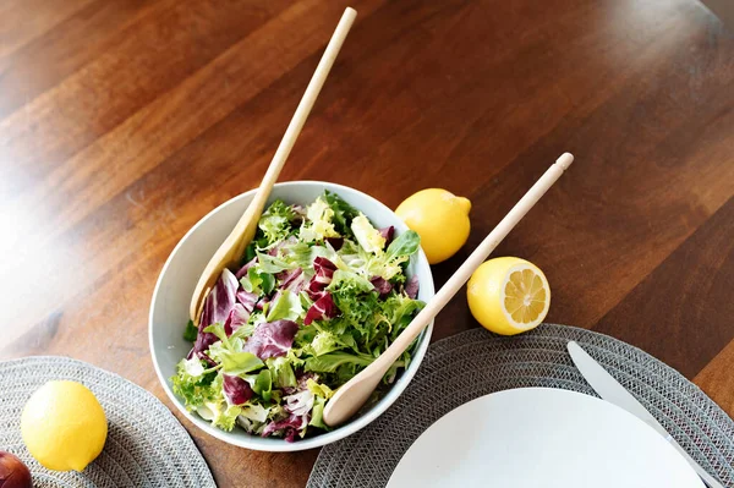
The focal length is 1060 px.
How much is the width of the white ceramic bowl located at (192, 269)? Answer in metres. 0.241
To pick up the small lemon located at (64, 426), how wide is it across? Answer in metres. 0.067
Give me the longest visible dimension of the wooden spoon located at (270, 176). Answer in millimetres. 290
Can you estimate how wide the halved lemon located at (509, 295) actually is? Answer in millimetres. 65
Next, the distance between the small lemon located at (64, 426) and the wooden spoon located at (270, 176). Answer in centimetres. 25.9
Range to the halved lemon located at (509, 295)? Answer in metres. 0.888
